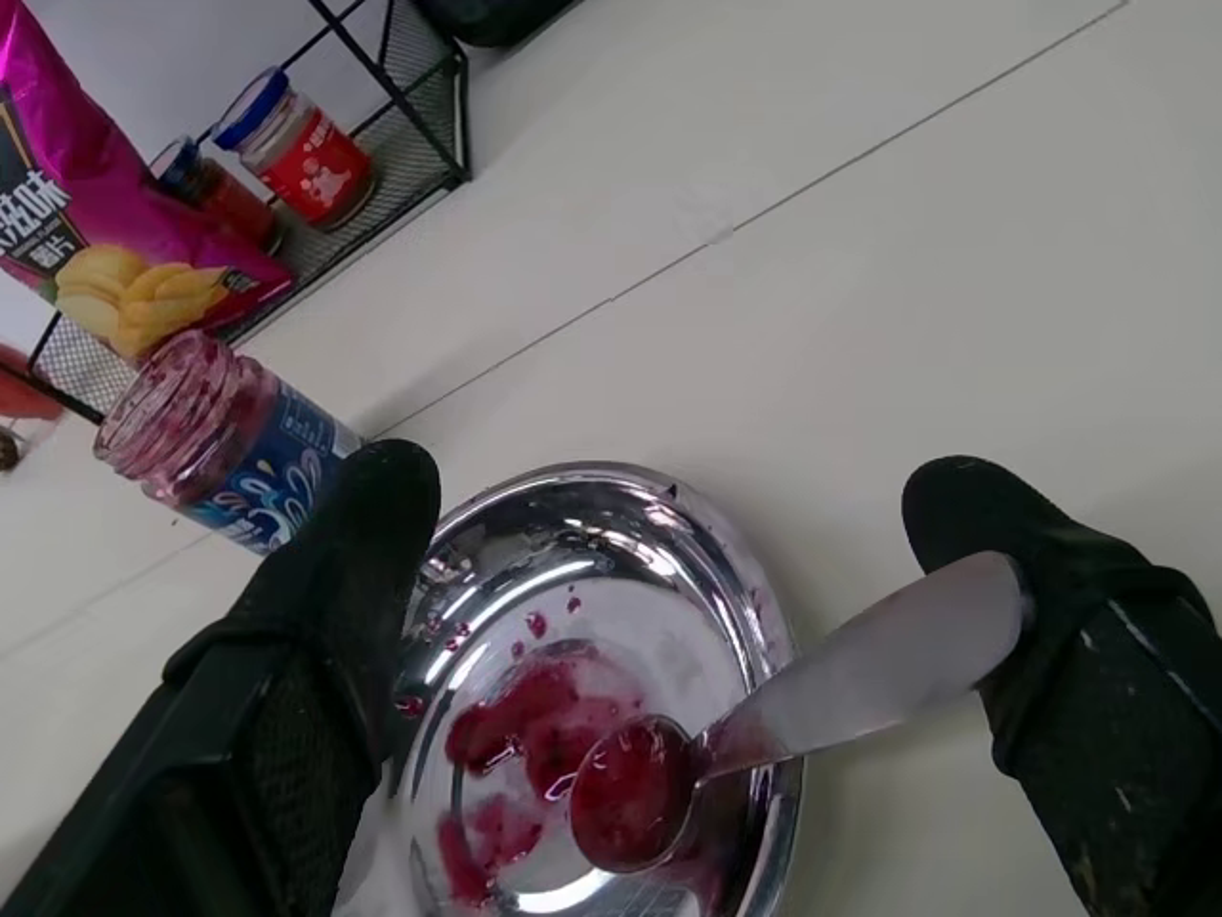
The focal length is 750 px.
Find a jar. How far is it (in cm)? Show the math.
Location: (222, 444)
Edge pixels: (177, 509), (274, 375)
Span in the image = √((274 - 177)² + (509 - 375)²) = 165 px
Actual span ≈ 5.4 cm
Distance = focal length × actual span / span in the image = 750 × 5.4 / 165 = 24.5 cm
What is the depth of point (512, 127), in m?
0.408
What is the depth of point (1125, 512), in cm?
14.4
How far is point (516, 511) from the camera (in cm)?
20.7
